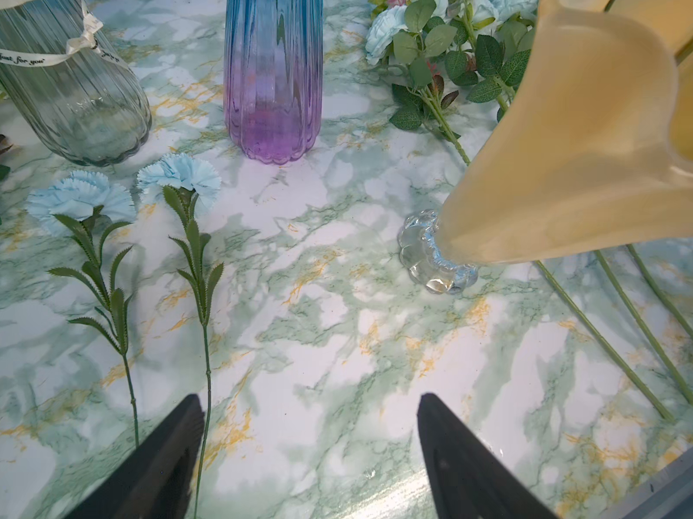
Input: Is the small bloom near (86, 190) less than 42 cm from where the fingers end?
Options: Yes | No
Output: Yes
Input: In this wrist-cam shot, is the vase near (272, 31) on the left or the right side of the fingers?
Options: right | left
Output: left
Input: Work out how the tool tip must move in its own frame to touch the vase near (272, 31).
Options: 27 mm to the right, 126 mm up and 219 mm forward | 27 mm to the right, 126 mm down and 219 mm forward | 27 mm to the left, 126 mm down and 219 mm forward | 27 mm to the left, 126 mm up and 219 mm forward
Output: 27 mm to the left, 126 mm up and 219 mm forward
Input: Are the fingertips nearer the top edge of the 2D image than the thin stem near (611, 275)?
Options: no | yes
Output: no
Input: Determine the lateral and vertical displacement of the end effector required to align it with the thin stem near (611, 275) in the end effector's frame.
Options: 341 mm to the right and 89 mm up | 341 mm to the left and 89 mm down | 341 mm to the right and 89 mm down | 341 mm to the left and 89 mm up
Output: 341 mm to the right and 89 mm down
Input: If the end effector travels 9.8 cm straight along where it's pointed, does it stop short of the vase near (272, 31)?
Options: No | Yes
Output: Yes
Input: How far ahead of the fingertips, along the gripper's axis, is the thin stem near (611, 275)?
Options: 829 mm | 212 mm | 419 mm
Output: 212 mm
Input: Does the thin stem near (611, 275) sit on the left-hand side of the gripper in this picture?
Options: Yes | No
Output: No
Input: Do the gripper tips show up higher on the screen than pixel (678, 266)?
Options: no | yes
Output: no
